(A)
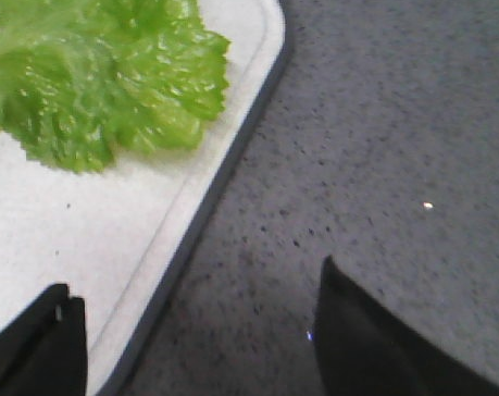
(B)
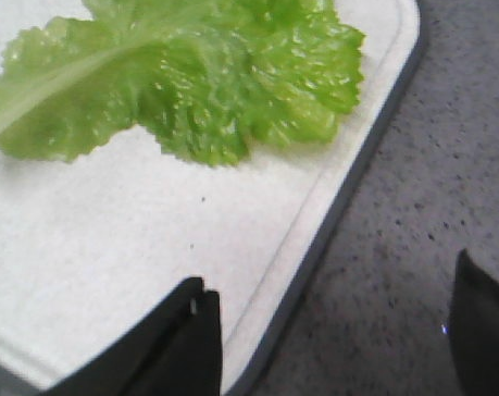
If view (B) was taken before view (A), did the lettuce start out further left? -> no
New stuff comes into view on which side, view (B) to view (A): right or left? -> right
